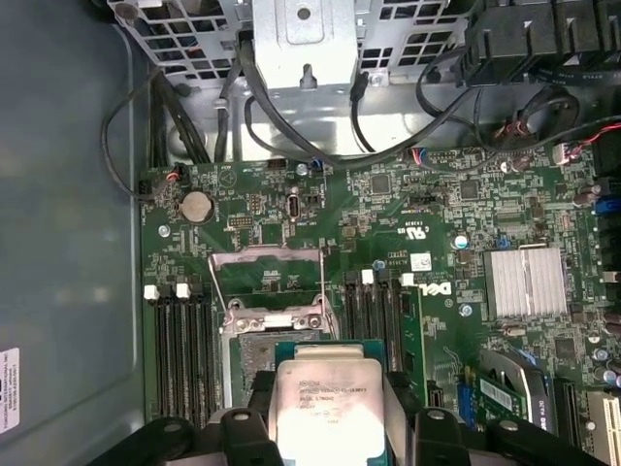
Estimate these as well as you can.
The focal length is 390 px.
Please check if the finned heatsink's width goes beyond 1 inch. Answer in JSON.
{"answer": true}
What is the distance between the camera and the finned heatsink (inches)? Answer in JSON.
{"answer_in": 9.3}
Report the point-to-point distance between the cpu cover at (269, 252) and the finned heatsink at (526, 280). Use inches. Answer in JSON.
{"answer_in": 6.4}
